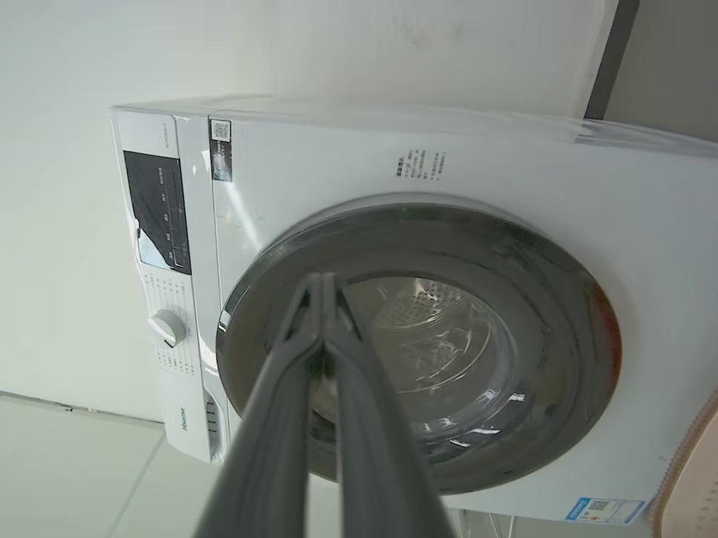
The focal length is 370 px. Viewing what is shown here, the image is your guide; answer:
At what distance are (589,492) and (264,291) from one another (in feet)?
2.11

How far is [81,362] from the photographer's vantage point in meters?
1.23

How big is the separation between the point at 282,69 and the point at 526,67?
572 millimetres

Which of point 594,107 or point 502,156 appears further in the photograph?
point 594,107

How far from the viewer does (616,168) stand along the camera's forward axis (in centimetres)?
40.0

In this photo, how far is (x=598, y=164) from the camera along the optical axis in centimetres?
39.8

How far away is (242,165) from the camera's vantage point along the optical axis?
1.310 feet

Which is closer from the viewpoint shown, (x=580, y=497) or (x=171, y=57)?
(x=580, y=497)

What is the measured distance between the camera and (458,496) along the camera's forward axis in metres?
0.64

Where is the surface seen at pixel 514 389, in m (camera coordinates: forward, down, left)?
(0.511, 0.160, -0.202)

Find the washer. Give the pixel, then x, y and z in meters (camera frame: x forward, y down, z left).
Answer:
(663, 246), at (0.439, -0.025, -0.337)

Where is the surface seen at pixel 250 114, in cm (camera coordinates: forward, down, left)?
(38.9, -16.9, 11.9)

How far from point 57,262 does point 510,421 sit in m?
1.37

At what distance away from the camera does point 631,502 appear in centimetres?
65.6

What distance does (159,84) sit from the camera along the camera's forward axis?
893 mm

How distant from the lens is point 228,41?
85.2cm

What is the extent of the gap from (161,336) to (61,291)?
1001 mm

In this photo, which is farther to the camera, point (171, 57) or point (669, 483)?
point (171, 57)
